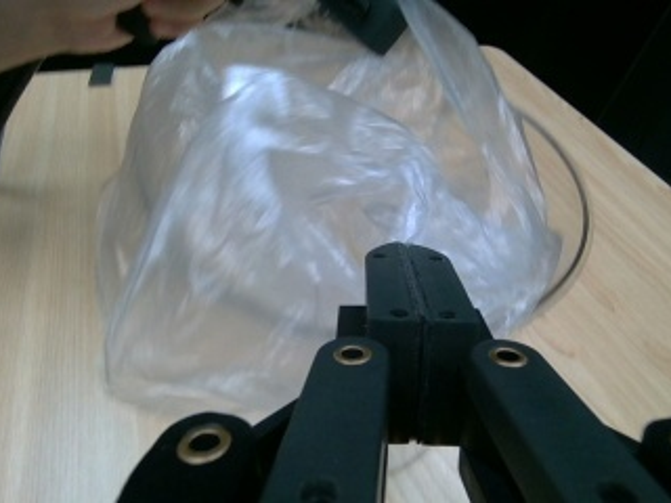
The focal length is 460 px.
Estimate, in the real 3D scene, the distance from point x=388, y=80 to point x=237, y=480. It comes to 19.6cm.
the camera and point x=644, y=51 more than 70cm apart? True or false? true
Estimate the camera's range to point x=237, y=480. Depth: 5.2cm.
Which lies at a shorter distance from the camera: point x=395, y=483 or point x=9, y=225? Going with point x=395, y=483.
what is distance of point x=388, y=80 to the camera Depth: 21.3cm.
